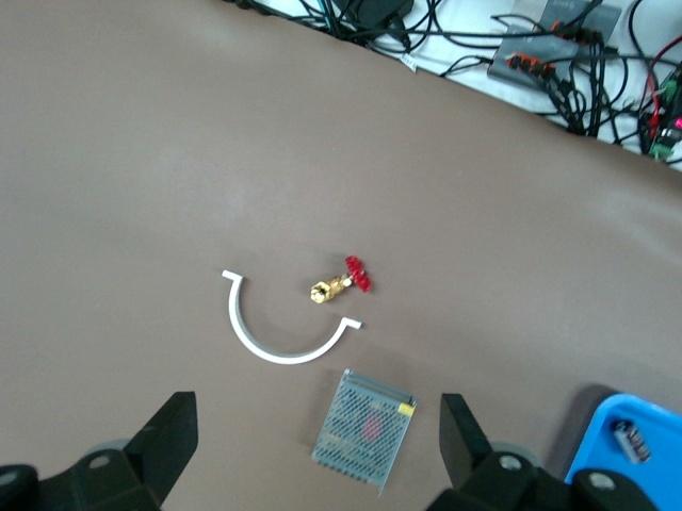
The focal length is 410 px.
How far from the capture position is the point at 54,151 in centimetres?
58.8

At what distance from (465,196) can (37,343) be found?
638 mm

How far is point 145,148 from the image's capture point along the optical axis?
58.3cm

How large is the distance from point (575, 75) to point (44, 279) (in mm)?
789

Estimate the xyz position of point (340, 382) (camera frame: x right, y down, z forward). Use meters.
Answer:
(-0.005, 0.166, 0.559)

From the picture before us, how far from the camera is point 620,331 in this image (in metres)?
0.555

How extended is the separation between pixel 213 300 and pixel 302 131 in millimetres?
267

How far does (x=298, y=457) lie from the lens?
569 millimetres

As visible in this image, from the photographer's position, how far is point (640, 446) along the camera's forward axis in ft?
1.734

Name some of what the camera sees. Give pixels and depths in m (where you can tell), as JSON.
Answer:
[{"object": "metal mesh power supply", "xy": [362, 431]}, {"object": "red-handled brass valve", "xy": [341, 283], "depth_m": 0.544}, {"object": "capacitor", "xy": [631, 439], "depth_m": 0.530}]

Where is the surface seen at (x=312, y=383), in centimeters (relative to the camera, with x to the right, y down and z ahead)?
(-4.4, 17.1, 57.0)

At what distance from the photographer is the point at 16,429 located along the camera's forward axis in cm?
58.4

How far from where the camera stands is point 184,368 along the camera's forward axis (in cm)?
57.7

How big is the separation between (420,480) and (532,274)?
12.66 inches

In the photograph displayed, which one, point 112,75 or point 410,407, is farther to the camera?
point 112,75

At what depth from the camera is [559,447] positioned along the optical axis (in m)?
0.556

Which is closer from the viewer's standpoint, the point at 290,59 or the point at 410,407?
the point at 410,407
